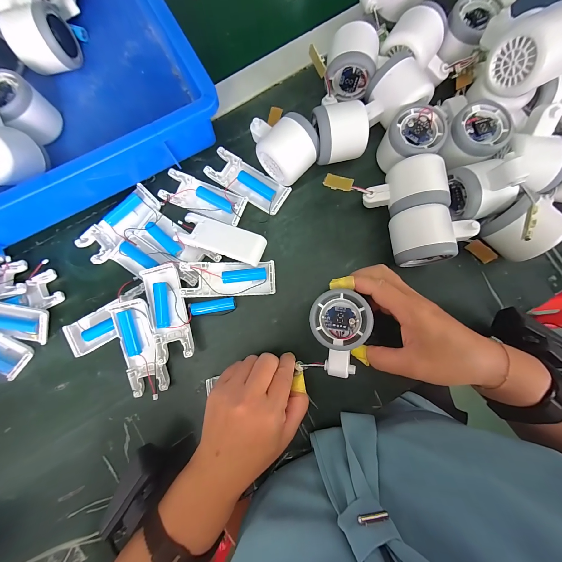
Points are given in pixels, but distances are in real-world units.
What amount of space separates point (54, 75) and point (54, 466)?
47.8 centimetres

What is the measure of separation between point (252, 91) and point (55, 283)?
34.7cm

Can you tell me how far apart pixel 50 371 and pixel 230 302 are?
0.748 ft

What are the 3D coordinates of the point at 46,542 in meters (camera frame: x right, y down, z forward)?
(-0.250, 0.279, 0.265)

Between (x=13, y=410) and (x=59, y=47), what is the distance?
0.428 metres

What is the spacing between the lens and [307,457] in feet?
0.849

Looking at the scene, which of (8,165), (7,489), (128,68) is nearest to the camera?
(8,165)

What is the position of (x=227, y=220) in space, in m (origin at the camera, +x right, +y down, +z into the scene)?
(-0.065, -0.074, 0.304)

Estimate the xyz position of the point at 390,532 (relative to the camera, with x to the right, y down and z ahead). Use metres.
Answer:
(0.077, 0.178, 0.176)

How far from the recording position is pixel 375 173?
31.3 centimetres

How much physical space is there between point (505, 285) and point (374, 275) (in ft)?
0.553

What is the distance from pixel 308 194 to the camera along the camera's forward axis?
1.018 feet

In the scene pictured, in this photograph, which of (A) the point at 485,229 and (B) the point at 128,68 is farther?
(B) the point at 128,68

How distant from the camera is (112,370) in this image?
293 millimetres

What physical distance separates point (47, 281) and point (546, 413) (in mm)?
521

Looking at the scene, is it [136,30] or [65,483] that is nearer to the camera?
[65,483]

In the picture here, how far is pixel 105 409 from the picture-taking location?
11.21 inches

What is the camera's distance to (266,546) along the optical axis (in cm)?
19.2

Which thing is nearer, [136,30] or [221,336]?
[221,336]

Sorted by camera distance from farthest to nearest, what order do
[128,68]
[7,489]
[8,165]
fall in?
[128,68] > [7,489] > [8,165]

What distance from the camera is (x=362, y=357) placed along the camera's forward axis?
0.817 ft

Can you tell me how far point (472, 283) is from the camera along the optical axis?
293 mm

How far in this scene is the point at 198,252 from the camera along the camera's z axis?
30.6cm
